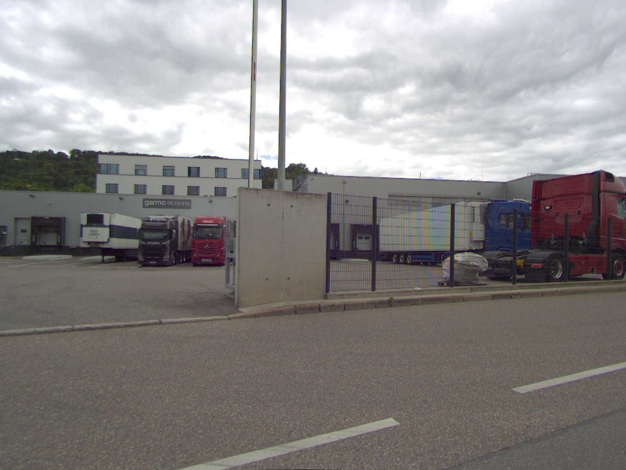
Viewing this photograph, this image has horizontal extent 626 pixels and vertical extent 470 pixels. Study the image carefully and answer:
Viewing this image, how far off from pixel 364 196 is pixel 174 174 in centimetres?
4286

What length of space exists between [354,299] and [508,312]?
10.2 ft

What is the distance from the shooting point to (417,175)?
50.0m

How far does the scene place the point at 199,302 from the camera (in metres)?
7.36

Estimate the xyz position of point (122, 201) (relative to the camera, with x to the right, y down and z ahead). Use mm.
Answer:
(-22557, -3758, 44971)

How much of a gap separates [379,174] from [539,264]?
37895 millimetres

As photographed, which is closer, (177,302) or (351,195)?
(177,302)

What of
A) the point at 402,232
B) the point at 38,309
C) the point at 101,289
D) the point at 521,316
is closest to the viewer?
the point at 38,309

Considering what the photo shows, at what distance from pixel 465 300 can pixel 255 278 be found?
198 inches

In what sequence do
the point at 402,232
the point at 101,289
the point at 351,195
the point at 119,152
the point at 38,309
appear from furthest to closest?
the point at 119,152 > the point at 351,195 > the point at 402,232 > the point at 101,289 > the point at 38,309

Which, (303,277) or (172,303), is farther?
(303,277)

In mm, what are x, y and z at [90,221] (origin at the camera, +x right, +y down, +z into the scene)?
(-18255, -1083, 31014)

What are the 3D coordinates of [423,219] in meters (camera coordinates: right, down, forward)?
(8.16, -1.11, 28.80)

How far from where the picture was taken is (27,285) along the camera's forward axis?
29.5 feet

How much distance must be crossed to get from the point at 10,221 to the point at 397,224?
43.3 meters

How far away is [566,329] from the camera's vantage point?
21.1ft

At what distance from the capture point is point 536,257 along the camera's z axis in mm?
12558

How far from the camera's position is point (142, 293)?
8.27 meters

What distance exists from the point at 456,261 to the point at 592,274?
8.82 metres

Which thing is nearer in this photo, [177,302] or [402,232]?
[177,302]

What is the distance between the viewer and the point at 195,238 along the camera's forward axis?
97.6 feet

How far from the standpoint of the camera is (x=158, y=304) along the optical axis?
7.08 metres

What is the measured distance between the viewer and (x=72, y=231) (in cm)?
4413
